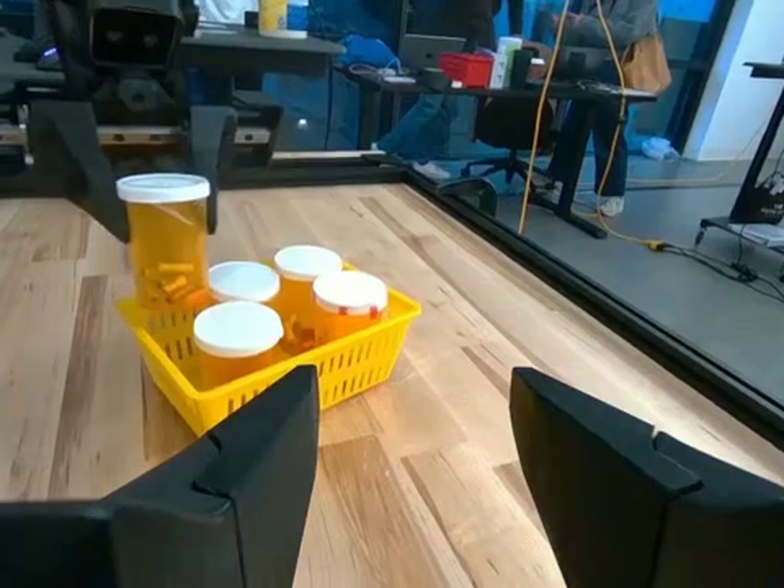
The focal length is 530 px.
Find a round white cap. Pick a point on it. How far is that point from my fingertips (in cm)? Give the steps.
Where the fingertips would meet: pixel (424, 386), depth ≈ 10.9 cm
Round white cap: pixel (306, 262), depth ≈ 34.6 cm
Ahead = object depth − fingertip depth = 34.6 − 10.9 = 23.7 cm
Right of the fingertips ≈ -5.4 cm
Down from the fingertips ≈ -4.1 cm
Total distance = √(ahead² + right² + down²) = √(23.7² + (-5.4)² + (-4.1)²) = 24.7 cm
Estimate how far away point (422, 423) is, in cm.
32.3
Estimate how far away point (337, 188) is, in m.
0.72
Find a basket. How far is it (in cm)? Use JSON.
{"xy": [353, 360], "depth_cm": 31.1}
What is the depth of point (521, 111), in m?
3.03
